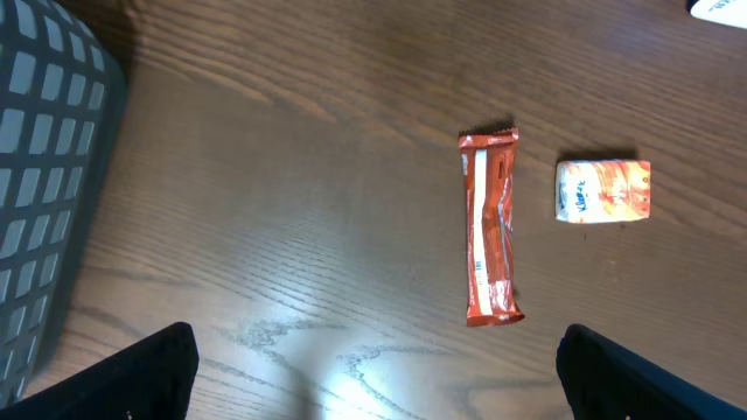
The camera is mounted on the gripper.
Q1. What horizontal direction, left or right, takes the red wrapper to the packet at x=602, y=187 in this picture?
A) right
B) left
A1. A) right

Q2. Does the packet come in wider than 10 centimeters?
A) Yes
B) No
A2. B) No

